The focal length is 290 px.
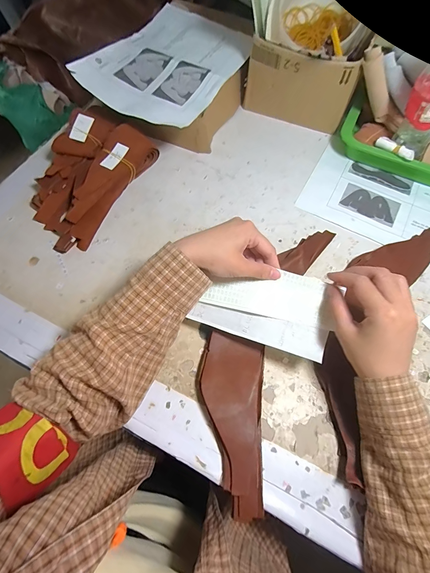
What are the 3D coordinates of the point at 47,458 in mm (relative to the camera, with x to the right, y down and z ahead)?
(-152, 156, 264)

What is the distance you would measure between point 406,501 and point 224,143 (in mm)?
548

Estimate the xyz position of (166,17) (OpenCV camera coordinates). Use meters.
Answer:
(-0.094, -0.515, 0.555)

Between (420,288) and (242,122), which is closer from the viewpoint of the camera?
(420,288)

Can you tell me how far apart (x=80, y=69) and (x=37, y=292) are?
0.34 m

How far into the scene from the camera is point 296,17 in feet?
1.63

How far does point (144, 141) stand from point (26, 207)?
0.21 metres

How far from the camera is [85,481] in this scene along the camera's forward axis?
25.9cm

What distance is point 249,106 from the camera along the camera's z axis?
21.69 inches

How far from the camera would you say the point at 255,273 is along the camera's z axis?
0.33 meters

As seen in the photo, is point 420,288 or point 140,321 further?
point 420,288

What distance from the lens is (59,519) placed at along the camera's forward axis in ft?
0.67

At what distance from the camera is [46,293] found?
39.2cm

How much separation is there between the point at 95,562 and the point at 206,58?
66.2 centimetres

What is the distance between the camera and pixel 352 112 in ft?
1.69

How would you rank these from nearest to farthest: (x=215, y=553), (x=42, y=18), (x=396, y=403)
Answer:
(x=215, y=553), (x=396, y=403), (x=42, y=18)

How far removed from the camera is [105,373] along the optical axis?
0.28 metres

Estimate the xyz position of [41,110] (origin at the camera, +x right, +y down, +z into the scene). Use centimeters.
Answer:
(-56.5, -57.4, 94.8)

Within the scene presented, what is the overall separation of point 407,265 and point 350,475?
283 millimetres

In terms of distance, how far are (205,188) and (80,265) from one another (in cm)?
23.2

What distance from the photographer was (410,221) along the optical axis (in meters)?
0.46

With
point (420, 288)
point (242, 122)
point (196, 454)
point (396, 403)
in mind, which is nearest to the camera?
point (396, 403)

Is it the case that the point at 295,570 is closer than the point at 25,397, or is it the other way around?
the point at 25,397
